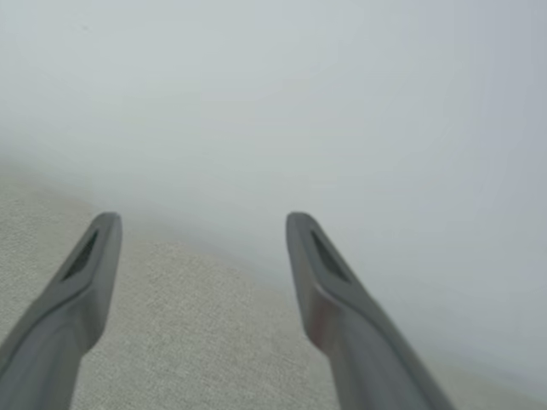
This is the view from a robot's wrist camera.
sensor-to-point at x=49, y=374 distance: 64 mm
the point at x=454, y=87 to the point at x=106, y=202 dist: 530 mm
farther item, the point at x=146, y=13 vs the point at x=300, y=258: the point at x=146, y=13
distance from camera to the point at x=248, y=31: 507 mm
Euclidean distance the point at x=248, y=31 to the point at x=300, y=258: 468 mm
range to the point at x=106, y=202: 681 mm
